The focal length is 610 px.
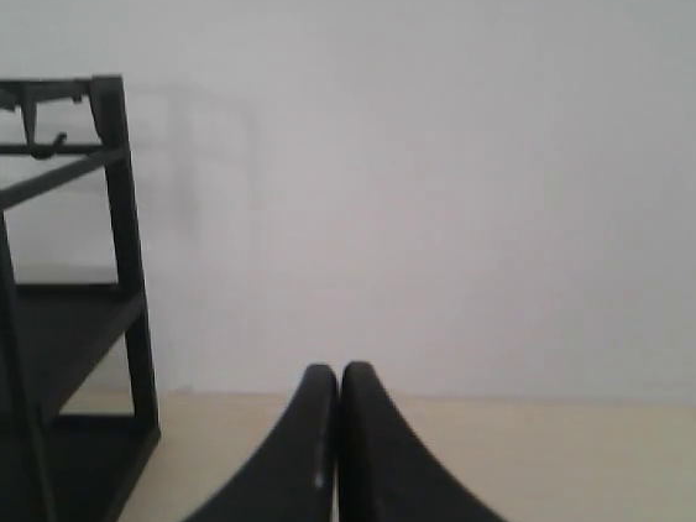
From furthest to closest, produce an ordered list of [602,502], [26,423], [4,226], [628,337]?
[628,337]
[602,502]
[26,423]
[4,226]

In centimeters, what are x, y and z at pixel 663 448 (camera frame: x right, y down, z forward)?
(33.2, 19.7, 65.6)

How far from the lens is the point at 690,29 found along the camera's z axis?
585 millimetres

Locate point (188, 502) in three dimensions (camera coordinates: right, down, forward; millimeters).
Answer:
(-150, 227, 582)

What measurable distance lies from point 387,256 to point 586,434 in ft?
0.953

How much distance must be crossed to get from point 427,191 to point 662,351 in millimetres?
329

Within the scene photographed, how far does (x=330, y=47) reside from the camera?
60.8cm

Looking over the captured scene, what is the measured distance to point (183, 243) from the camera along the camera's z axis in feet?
2.265

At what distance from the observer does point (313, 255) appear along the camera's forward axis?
2.254 feet

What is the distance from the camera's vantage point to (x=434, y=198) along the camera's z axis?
2.151 ft

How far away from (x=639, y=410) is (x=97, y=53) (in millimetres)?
719

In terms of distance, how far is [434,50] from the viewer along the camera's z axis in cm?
60.4

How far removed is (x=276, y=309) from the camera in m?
0.714

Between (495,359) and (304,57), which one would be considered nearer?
(304,57)

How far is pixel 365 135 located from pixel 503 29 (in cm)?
16.9

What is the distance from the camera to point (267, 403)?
0.743m

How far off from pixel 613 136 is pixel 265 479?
0.633 m

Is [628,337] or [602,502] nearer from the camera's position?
[602,502]

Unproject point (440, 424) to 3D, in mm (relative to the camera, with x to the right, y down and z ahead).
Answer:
(105, 185, 696)

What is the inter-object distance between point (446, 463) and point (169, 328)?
35.2cm

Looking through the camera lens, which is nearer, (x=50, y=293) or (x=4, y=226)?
(x=4, y=226)

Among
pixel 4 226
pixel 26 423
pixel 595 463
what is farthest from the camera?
pixel 595 463

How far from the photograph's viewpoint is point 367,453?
0.085 metres
